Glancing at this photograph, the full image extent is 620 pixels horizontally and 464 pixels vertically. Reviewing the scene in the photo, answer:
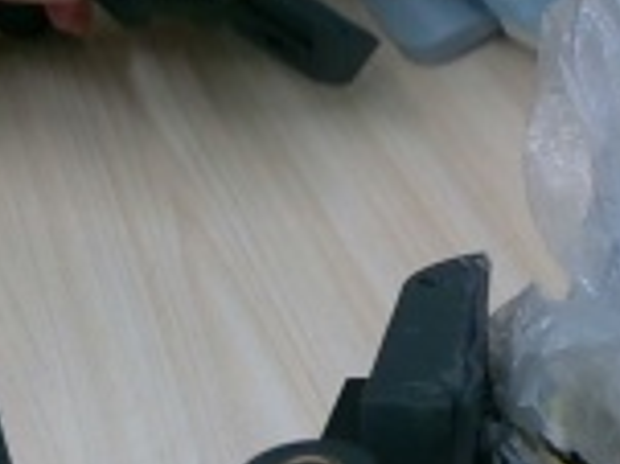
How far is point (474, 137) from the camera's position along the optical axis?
289 millimetres

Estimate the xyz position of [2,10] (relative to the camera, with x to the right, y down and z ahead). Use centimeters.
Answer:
(-10.4, -7.8, 35.3)

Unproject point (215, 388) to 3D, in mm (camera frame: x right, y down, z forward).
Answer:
(-24, 43, 258)

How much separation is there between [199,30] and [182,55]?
1.3cm

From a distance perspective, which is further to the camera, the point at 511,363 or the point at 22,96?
the point at 22,96

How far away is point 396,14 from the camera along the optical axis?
321 mm

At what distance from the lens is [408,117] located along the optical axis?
0.993ft

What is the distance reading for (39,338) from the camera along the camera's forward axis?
0.284 metres

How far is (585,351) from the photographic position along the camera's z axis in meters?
0.084

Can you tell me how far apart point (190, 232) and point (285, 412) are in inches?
2.92

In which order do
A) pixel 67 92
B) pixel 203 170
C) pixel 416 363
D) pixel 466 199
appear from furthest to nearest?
pixel 67 92 → pixel 203 170 → pixel 466 199 → pixel 416 363

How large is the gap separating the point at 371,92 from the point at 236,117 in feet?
0.154

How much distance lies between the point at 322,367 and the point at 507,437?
0.169 meters

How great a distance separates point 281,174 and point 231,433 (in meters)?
0.090

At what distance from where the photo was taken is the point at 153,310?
0.280 meters

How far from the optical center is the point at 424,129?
29.7cm

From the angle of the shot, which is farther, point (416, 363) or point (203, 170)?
point (203, 170)

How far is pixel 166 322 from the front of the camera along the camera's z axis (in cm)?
27.6

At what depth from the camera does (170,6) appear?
26.9 cm

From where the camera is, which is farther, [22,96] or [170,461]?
[22,96]

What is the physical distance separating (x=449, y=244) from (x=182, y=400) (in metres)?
0.087

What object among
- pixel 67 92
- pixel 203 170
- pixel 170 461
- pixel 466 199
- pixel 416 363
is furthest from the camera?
pixel 67 92

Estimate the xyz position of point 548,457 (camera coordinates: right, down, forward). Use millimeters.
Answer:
(23, 22, 84)
